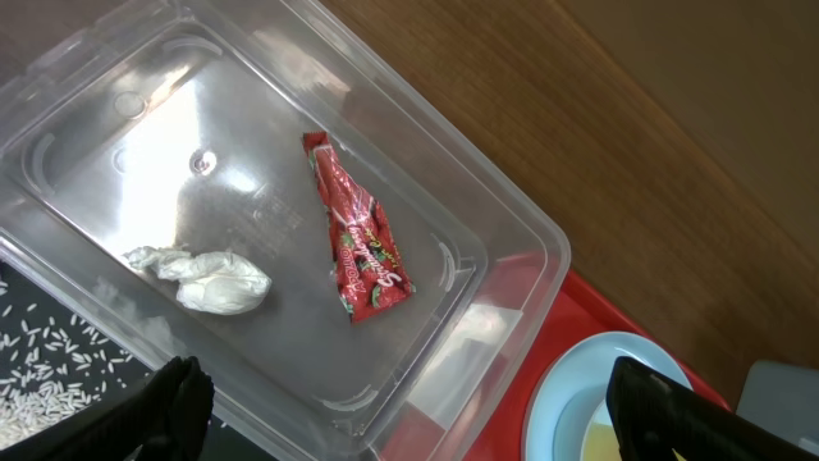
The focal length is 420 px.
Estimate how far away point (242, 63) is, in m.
0.306
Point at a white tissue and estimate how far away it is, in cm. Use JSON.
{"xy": [223, 283], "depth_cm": 24.6}
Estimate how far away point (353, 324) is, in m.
0.299
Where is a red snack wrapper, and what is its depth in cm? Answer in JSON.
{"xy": [374, 282], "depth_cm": 29.6}
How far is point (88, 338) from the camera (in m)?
0.248
